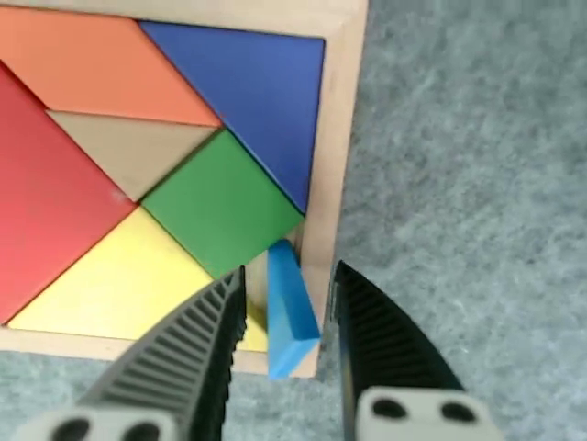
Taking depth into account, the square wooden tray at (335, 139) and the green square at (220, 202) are 3.7 cm apart.
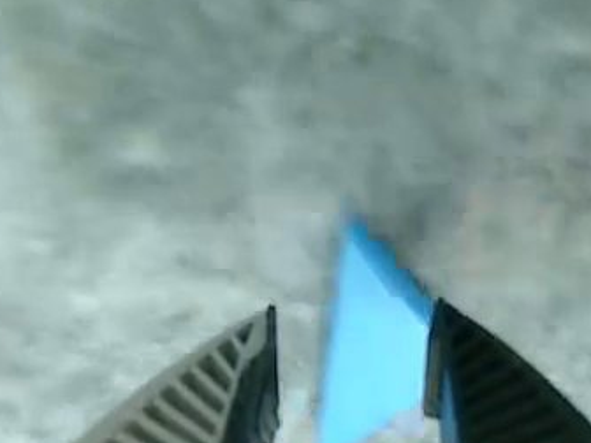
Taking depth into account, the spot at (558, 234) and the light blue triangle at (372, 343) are 3.6 cm apart.
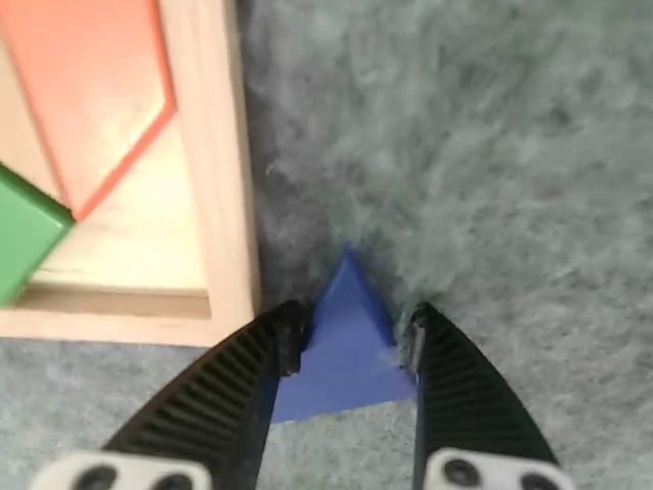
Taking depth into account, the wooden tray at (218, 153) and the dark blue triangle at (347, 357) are 6.8 cm apart.
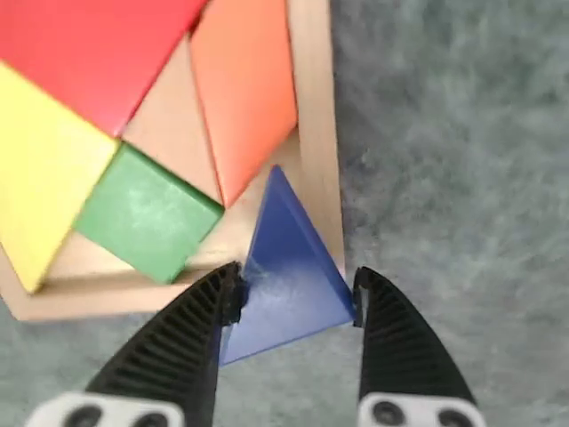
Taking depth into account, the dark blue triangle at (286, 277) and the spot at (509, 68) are 8.8 cm apart.
